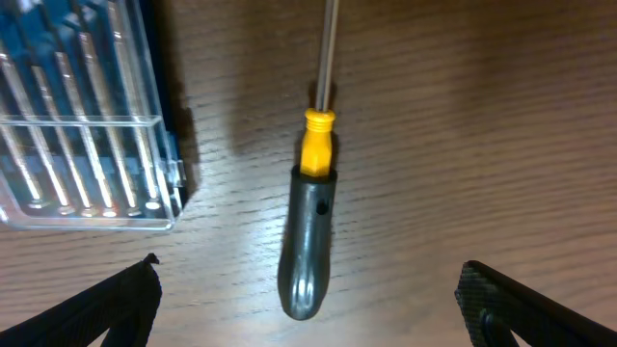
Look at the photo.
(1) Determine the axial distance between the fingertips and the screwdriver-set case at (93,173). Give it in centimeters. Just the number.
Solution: 3.9
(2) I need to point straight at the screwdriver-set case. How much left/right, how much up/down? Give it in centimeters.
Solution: left 8.4, up 2.0
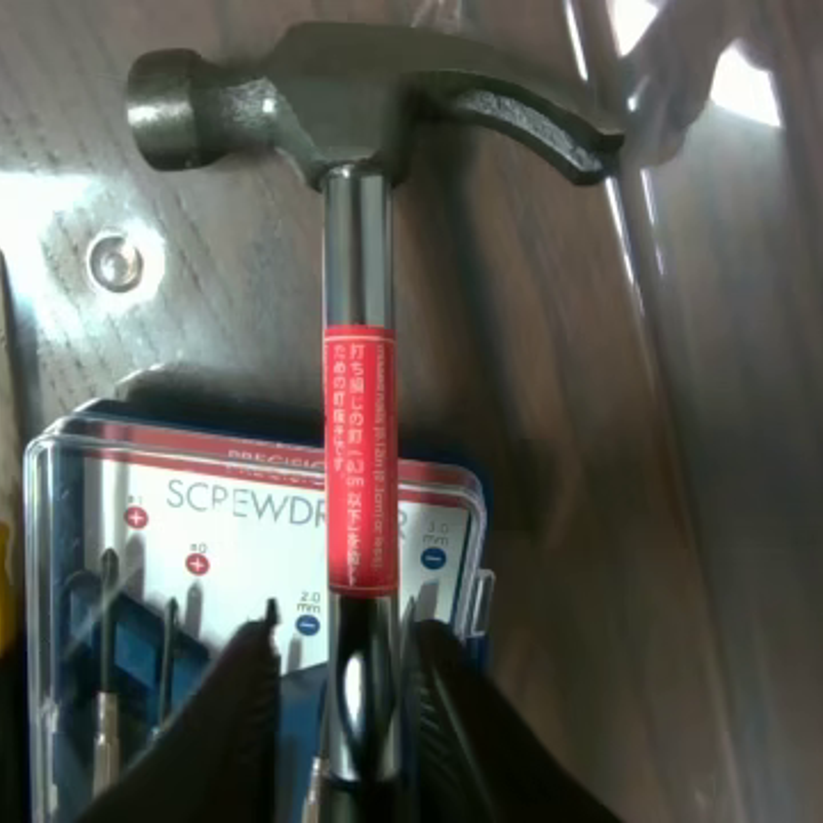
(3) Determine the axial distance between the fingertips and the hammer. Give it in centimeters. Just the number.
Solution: 2.9
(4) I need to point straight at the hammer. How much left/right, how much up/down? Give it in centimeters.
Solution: left 0.1, up 6.7
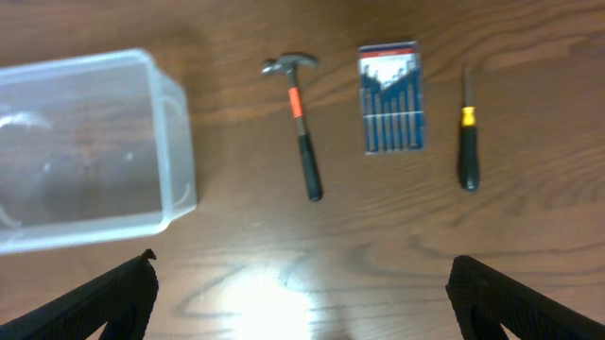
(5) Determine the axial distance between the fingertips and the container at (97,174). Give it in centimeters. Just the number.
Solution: 29.1
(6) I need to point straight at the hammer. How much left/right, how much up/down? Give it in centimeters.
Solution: left 2.0, up 3.0
